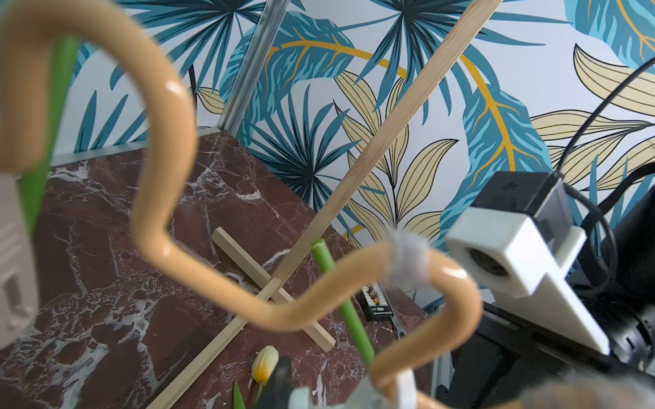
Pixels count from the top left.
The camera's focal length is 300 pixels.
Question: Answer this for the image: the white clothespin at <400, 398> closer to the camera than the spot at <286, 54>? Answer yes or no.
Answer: Yes.

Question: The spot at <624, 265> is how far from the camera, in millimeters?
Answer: 169 mm.

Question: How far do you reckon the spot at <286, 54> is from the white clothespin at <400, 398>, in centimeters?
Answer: 76.7 cm.

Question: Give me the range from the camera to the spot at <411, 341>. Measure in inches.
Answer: 2.9 in.

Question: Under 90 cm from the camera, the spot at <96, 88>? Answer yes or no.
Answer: Yes.

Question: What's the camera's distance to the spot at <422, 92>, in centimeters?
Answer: 32.7 cm.

